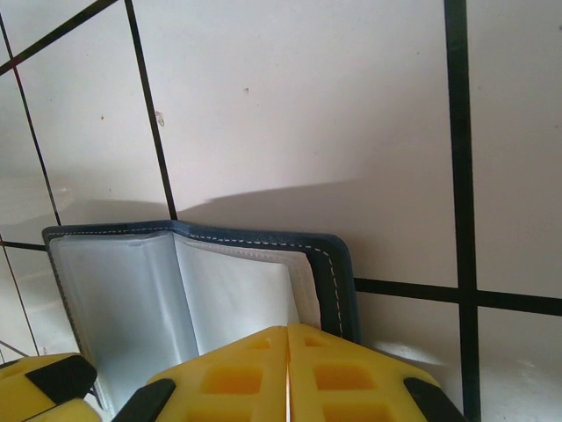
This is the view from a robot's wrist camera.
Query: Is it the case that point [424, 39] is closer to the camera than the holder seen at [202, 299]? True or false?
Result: True.
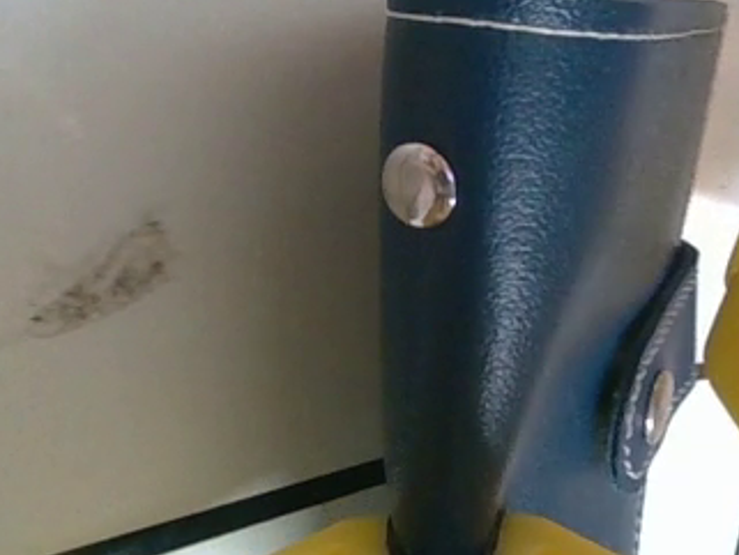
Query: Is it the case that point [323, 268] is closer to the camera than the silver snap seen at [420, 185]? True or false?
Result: False.
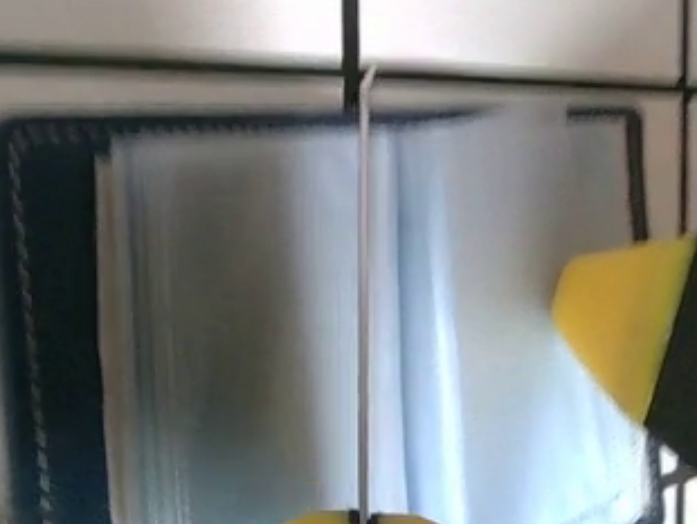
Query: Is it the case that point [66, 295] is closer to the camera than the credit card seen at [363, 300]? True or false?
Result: True.
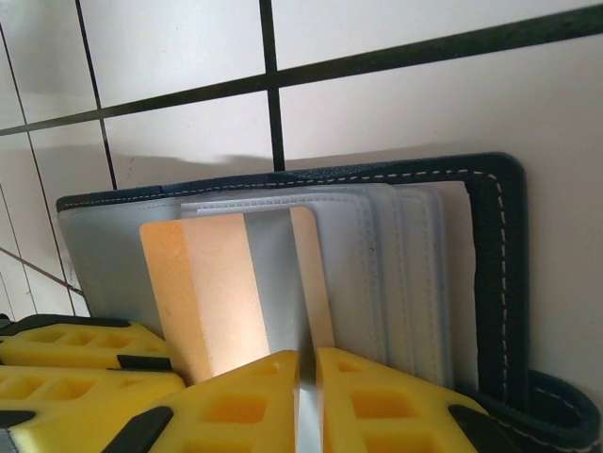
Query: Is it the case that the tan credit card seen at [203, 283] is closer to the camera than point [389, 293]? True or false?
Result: False.
